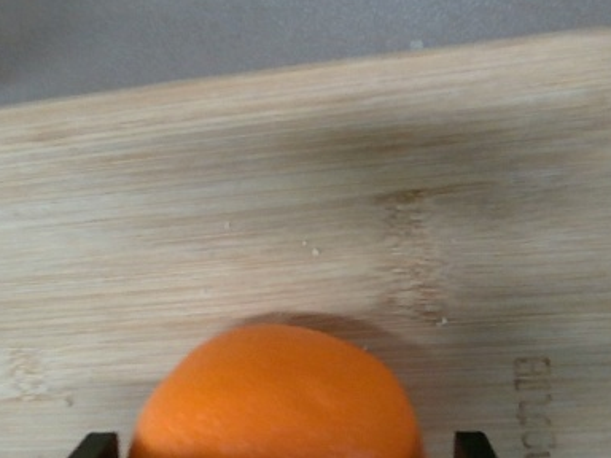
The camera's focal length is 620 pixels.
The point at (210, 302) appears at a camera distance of 7 inches.
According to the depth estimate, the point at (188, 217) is 7 inches from the camera.
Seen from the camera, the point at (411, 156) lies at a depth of 6 inches.
